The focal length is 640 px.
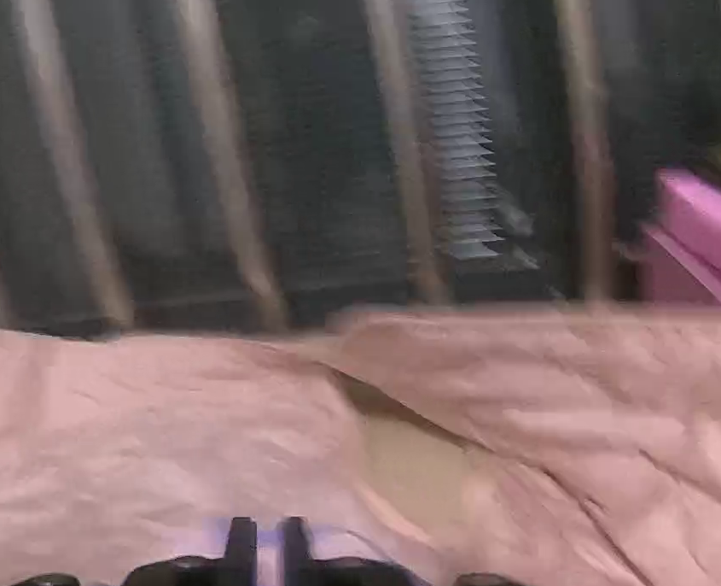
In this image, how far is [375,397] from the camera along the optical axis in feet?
1.395

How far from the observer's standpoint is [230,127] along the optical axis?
46.7cm

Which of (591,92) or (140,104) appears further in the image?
(140,104)

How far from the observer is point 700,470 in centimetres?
25.3

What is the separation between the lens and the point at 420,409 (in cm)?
37.5

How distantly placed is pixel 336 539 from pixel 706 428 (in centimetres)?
19.0

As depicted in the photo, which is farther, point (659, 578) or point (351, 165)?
point (351, 165)

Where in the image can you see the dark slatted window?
(271, 65)

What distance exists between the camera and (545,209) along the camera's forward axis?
1.775 feet

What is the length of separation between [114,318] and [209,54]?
0.844ft

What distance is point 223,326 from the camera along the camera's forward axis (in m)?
0.537

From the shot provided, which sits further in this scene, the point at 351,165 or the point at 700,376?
the point at 351,165

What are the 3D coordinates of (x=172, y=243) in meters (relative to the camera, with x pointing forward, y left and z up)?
(0.535, 0.161, 0.046)

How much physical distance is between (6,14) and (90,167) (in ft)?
0.586

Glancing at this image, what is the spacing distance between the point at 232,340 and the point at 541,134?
0.311 metres

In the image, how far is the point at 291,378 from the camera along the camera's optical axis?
1.511 feet

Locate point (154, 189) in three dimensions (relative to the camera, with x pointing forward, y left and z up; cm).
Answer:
(51.8, 17.2, 9.2)

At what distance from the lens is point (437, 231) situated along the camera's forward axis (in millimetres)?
489
